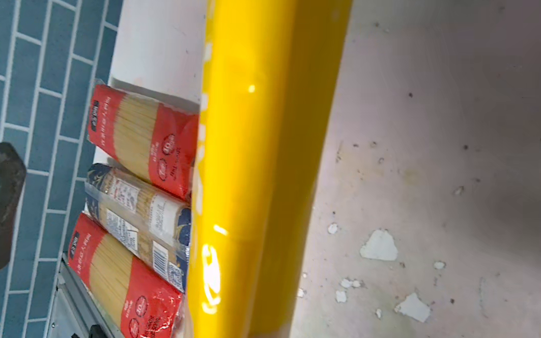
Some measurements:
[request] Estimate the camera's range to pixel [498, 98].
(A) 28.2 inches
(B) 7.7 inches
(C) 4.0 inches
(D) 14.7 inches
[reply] B
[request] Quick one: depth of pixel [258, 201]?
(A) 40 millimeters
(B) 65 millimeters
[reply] B
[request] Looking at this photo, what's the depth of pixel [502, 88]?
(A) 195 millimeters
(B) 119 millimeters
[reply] A
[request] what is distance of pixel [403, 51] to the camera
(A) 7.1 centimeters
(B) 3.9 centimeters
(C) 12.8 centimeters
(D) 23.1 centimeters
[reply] D
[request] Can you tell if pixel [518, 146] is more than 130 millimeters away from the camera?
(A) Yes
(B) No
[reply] A
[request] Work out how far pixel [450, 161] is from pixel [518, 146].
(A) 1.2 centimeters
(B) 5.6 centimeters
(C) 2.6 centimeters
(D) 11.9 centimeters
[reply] C
